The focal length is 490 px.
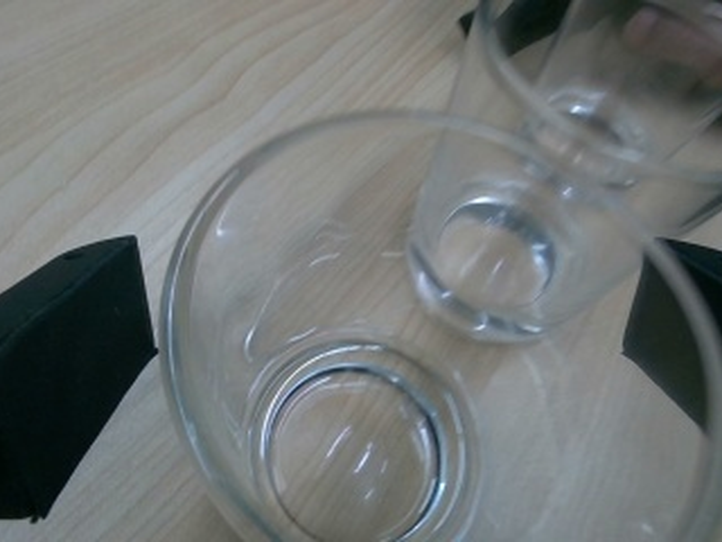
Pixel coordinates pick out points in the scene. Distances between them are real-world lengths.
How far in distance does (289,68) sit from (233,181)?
7.3 cm

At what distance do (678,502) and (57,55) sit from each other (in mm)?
271

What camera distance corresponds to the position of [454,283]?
162mm

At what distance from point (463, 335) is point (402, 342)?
21 mm

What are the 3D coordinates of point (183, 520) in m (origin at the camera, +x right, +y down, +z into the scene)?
(-0.043, 0.060, 0.117)

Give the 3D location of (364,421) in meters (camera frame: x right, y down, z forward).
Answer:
(0.001, 0.042, 0.138)

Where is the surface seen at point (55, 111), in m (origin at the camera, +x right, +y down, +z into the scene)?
(-0.113, -0.059, 0.180)

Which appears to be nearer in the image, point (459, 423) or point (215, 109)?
point (459, 423)

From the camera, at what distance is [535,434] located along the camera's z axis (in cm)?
14.5

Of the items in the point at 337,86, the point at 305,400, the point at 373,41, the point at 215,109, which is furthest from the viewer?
the point at 373,41

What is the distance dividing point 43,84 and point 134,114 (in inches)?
1.44

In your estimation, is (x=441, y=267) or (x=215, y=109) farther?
(x=215, y=109)

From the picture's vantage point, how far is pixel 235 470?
0.125 metres

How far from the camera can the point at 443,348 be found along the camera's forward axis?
155mm

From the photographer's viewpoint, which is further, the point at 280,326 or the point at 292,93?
the point at 292,93

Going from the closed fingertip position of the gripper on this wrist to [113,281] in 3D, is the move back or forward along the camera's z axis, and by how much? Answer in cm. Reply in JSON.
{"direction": "back", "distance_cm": 2.7}

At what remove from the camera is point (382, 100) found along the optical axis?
0.218 m

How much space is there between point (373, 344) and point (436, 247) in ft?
0.131

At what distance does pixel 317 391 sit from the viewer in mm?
140

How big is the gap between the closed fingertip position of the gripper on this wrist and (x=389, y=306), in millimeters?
55

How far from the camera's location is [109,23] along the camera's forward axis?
0.214 meters

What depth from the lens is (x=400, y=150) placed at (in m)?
0.202

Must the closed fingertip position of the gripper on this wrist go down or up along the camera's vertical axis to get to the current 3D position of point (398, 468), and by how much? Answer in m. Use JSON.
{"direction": "down", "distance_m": 0.058}

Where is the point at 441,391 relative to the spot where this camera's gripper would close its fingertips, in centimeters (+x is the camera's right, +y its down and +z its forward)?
(1.9, 4.1, 3.9)

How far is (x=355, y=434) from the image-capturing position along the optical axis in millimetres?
136

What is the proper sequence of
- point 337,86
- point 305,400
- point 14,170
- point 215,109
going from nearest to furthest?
point 305,400 → point 14,170 → point 215,109 → point 337,86
